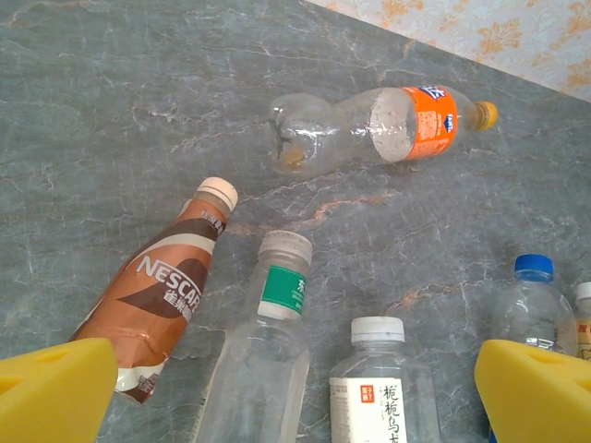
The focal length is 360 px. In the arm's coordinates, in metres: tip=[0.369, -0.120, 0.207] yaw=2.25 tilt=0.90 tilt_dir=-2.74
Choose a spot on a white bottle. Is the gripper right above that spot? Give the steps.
White bottle: at (382, 392)
Spot straight below the gripper: (224, 367)
Offset right in the image ≈ 0.108 m
Offset up in the image ≈ -0.016 m
Image right, in the arm's axes = (cos(yaw), sin(yaw)) = (cos(2.25), sin(2.25)) = (-0.628, 0.778)
Image up, in the arm's axes = (-sin(yaw), cos(yaw)) = (-0.778, -0.628)
Move = offset right × image right + offset up × image up = 0.108 × (-0.628, 0.778) + (-0.016) × (-0.778, -0.628) = (-0.055, 0.094) m
Goal = tip + move = (0.369, -0.120) + (-0.055, 0.094) = (0.314, -0.026) m
Distance to move = √((-0.055)² + 0.094²) = 0.109 m
Lined up (within 0.02 m)? 0.109 ≥ 0.02, so no
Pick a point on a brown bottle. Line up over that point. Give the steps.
Brown bottle: at (144, 309)
Spot straight below the gripper: (224, 367)
Offset right in the image ≈ -0.049 m
Offset up in the image ≈ 0.030 m
Image right, in the arm's axes = (cos(yaw), sin(yaw)) = (cos(2.25), sin(2.25)) = (-0.628, 0.778)
Image up, in the arm's axes = (-sin(yaw), cos(yaw)) = (-0.778, -0.628)
Move = offset right × image right + offset up × image up = -0.049 × (-0.628, 0.778) + 0.030 × (-0.778, -0.628) = (0.007, -0.057) m
Goal = tip + move = (0.369, -0.120) + (0.007, -0.057) = (0.376, -0.177) m
Distance to move = √(0.007² + (-0.057)²) = 0.057 m
Lined up to begin with (within 0.02 m)? 0.057 ≥ 0.02, so no
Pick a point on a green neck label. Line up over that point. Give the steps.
Green neck label: at (283, 290)
Spot straight below the gripper: (224, 367)
Offset right in the image ≈ 0.038 m
Offset up in the image ≈ 0.050 m
Image right, in the arm's axes = (cos(yaw), sin(yaw)) = (cos(2.25), sin(2.25)) = (-0.628, 0.778)
Image up, in the arm's axes = (-sin(yaw), cos(yaw)) = (-0.778, -0.628)
Move = offset right × image right + offset up × image up = 0.038 × (-0.628, 0.778) + 0.050 × (-0.778, -0.628) = (-0.063, -0.002) m
Goal = tip + move = (0.369, -0.120) + (-0.063, -0.002) = (0.306, -0.122) m
Distance to move = √((-0.063)² + (-0.002)²) = 0.063 m
Lined up to begin with (within 0.02 m)? 0.063 ≥ 0.02, so no
